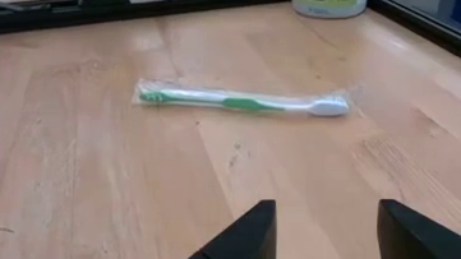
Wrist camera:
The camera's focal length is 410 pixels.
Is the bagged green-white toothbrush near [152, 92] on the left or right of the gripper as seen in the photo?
left
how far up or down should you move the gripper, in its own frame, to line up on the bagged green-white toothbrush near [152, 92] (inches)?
down 1.3
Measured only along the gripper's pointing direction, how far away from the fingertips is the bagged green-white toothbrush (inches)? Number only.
11.0
